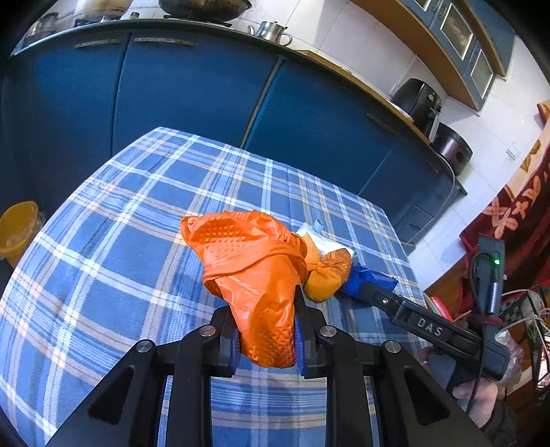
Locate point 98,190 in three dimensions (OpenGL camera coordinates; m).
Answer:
(-0.202, 0.053, -0.185)

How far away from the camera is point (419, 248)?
1.15m

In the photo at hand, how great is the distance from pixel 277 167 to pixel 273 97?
22.4 centimetres

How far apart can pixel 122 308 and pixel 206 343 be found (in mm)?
106

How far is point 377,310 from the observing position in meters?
0.23

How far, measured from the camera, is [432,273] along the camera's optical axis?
104.0cm

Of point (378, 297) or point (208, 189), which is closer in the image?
point (378, 297)

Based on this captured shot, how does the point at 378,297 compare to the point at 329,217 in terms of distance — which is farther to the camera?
the point at 329,217

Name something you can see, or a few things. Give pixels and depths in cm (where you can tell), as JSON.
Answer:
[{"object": "crumpled orange glove", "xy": [251, 272], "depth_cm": 9.7}, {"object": "yellow bin", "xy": [17, 230]}]

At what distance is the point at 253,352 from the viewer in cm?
8.6

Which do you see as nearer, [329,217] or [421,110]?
[329,217]

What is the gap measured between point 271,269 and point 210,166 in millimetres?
260

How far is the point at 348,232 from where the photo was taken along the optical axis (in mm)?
330

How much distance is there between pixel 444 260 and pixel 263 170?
1.27m

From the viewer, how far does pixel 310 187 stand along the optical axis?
38.7 centimetres

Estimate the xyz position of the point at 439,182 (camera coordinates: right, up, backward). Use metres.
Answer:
(0.826, 0.259, -0.768)

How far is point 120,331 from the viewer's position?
0.11 m

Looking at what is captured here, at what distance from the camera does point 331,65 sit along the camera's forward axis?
378 mm
